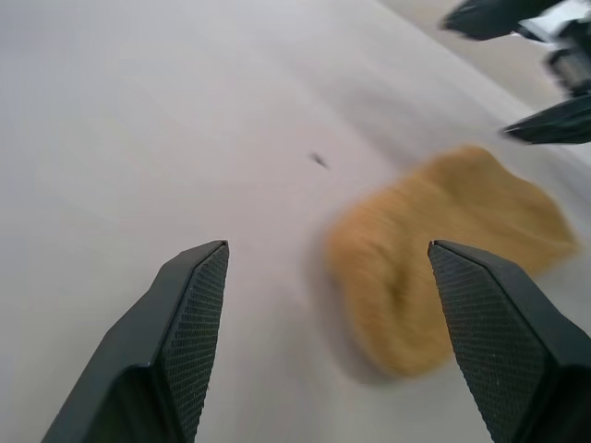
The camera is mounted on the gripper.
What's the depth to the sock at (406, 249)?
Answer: Roughly 0.152 metres from the viewpoint.
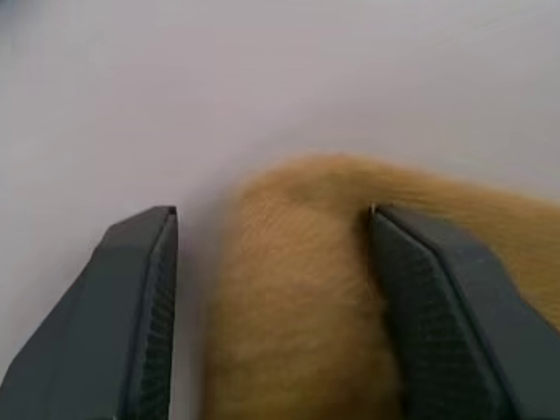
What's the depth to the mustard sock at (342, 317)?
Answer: Roughly 0.091 metres from the viewpoint.
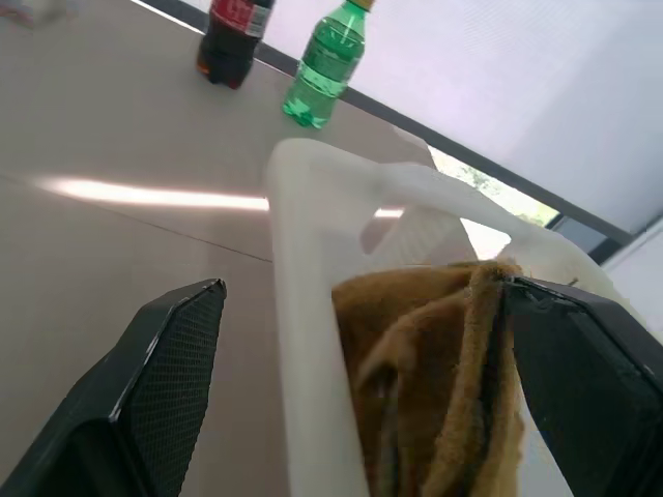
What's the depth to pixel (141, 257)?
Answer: Roughly 0.259 metres from the viewpoint.
